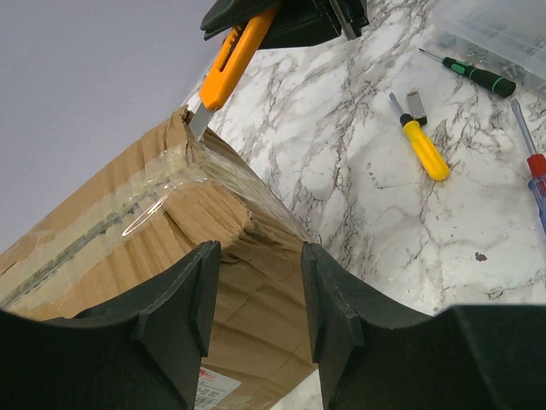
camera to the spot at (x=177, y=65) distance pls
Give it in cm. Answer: 67.3 cm.
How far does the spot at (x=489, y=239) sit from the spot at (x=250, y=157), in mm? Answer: 322 mm.
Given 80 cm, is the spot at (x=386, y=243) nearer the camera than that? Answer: Yes.
